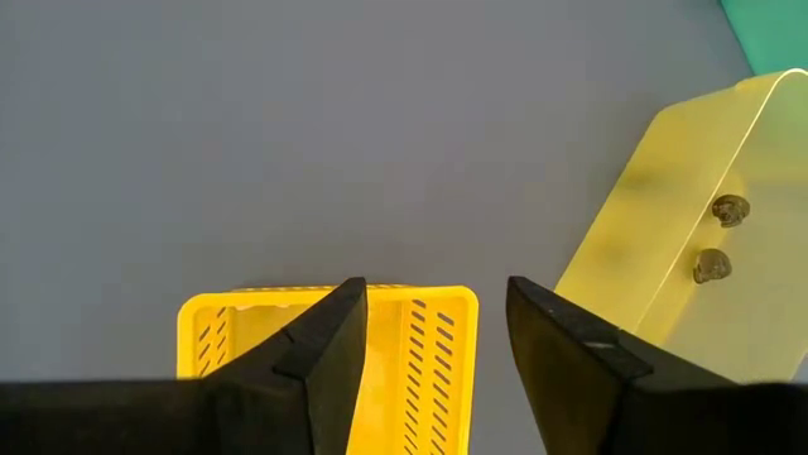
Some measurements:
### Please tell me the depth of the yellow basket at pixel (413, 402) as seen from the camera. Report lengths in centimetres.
21.4 cm

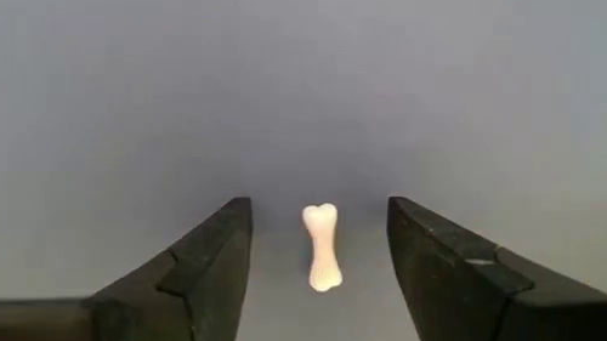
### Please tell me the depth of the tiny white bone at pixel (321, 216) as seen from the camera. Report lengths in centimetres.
11.0 cm

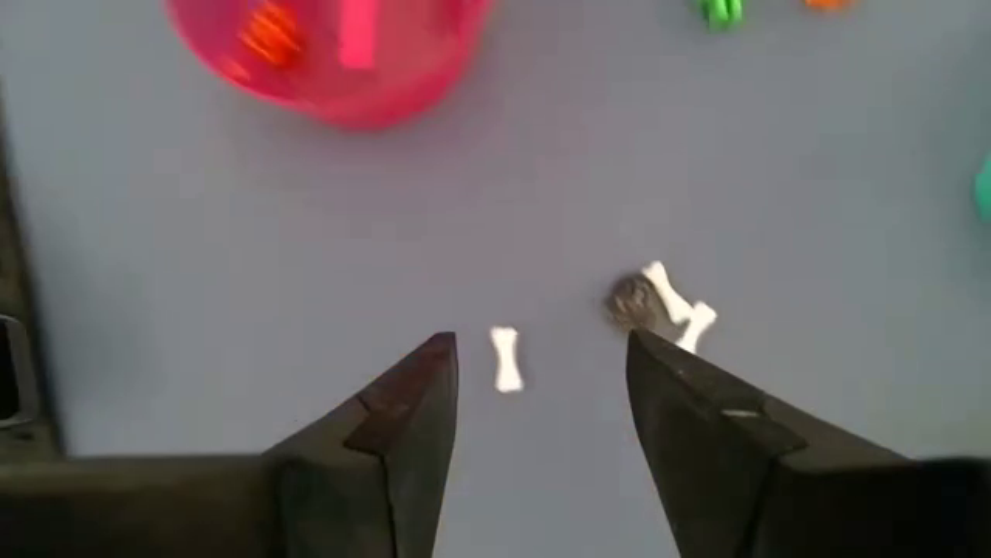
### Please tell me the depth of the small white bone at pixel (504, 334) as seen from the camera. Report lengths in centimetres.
20.2 cm

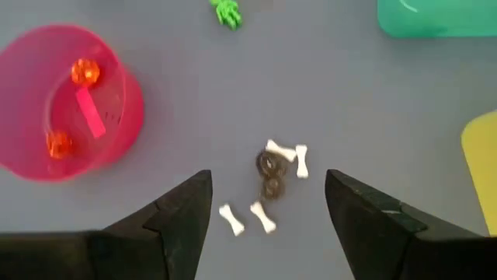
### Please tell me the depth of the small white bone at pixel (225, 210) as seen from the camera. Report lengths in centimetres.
20.4 cm

